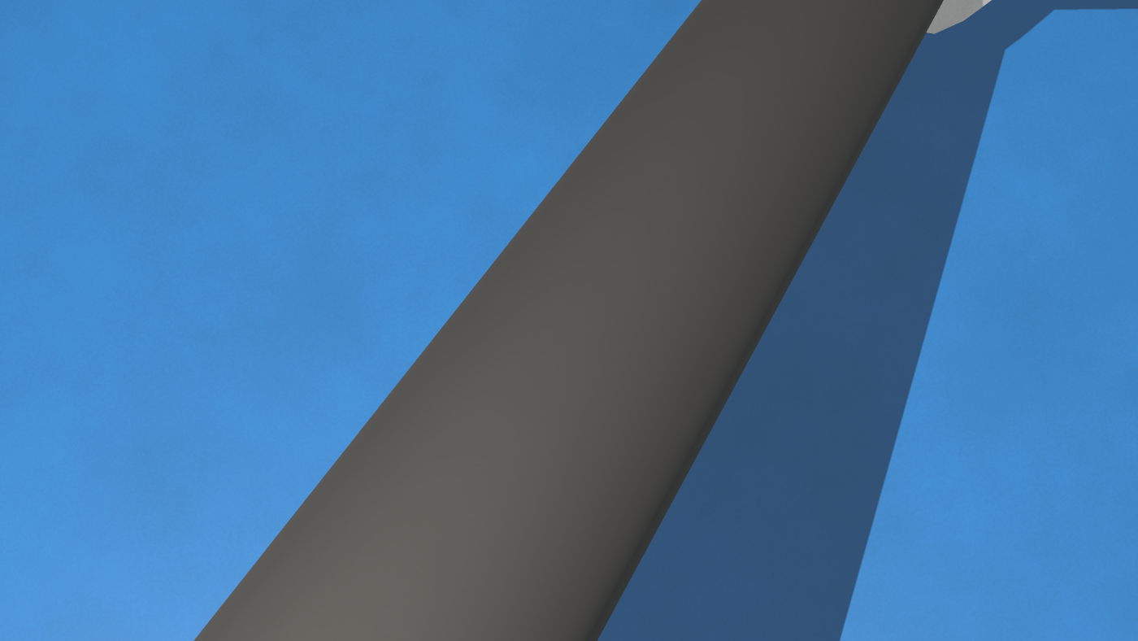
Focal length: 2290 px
Q: which is nearer, the point at (946, 35) or the point at (812, 44)
(A) the point at (812, 44) (B) the point at (946, 35)
A: (A) the point at (812, 44)
Q: Could you estimate how far the point at (845, 168) is from the camera?
(A) 0.42 meters (B) 0.24 meters
A: (A) 0.42 meters
Q: Can you tell how far the point at (173, 294) is from the camera?
(A) 0.63 meters (B) 1.02 meters
A: (A) 0.63 meters
Q: What is the depth value of the point at (767, 578)?
(A) 0.60 meters (B) 1.27 meters
A: (A) 0.60 meters
Q: I want to know how far the point at (939, 26) is from the camera.
(A) 0.36 meters (B) 0.56 meters (C) 0.89 meters
A: (B) 0.56 meters
Q: Camera-to-point at (1040, 569) range?
(A) 0.20 meters (B) 0.34 meters (C) 0.11 meters (D) 0.60 meters
A: (D) 0.60 meters
